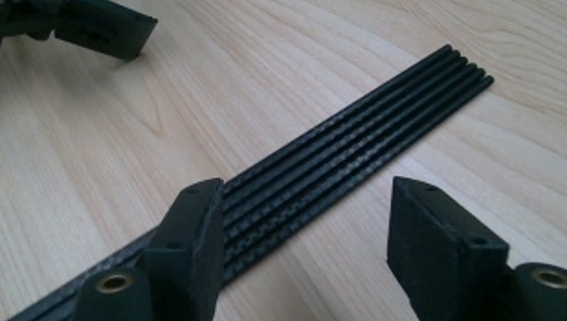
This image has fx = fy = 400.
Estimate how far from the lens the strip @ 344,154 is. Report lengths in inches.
The strip @ 344,154 sits about 6.3 inches away.
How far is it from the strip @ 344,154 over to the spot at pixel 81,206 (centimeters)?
Around 10.8 centimeters.
